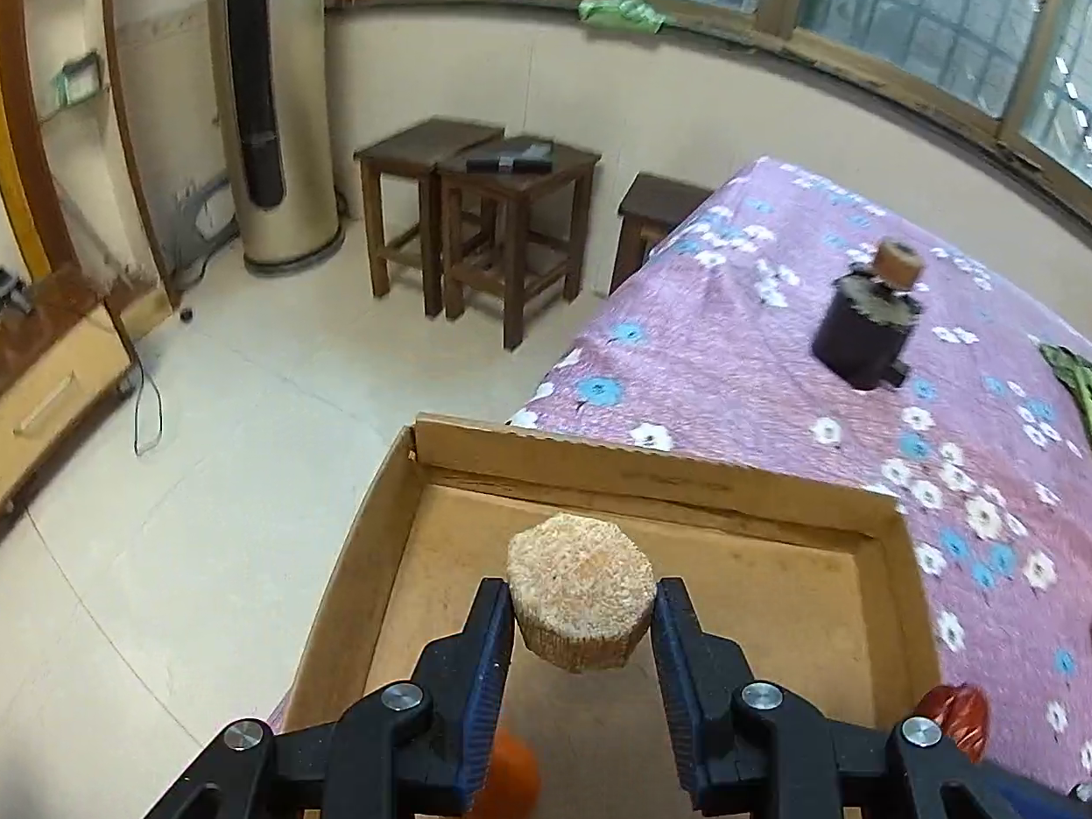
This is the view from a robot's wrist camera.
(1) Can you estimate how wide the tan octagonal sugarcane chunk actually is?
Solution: The width of the tan octagonal sugarcane chunk is 3.0 centimeters.
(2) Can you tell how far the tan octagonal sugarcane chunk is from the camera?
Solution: The tan octagonal sugarcane chunk sits 10.8 centimeters from the camera.
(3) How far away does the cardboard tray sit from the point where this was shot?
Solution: The cardboard tray lies at roughly 20.1 centimeters from the camera.
